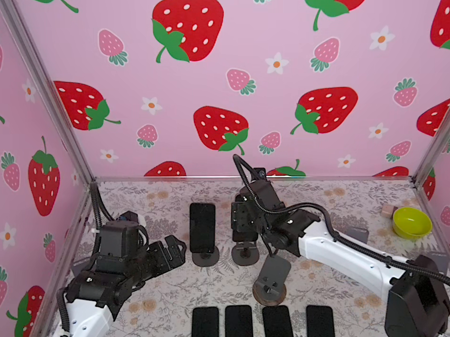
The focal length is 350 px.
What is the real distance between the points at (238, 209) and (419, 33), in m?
0.67
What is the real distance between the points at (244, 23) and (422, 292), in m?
0.74
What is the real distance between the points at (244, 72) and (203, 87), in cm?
12.6
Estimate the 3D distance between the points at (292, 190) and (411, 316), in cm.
76.1
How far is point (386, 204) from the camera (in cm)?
115.2
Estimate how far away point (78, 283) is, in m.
0.54
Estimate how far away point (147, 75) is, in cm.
98.4
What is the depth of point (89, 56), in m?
0.93
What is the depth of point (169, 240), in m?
0.71
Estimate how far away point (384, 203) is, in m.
1.16
